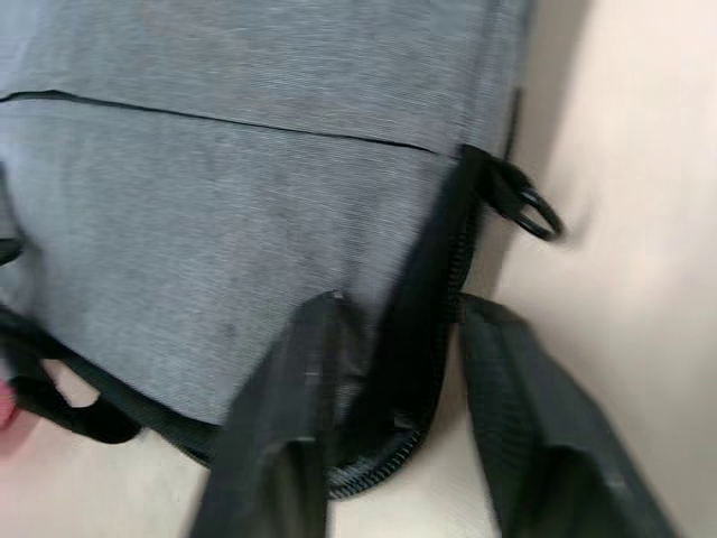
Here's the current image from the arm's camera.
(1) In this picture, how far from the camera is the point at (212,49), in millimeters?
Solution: About 124 millimeters.
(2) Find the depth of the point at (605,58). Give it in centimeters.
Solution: About 10.7 centimeters.
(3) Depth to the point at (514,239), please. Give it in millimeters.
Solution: About 104 millimeters.
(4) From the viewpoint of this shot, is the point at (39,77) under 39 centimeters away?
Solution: Yes.
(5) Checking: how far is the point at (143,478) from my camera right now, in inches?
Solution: About 5.6 inches.
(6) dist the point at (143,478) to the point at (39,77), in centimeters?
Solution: About 14.9 centimeters.
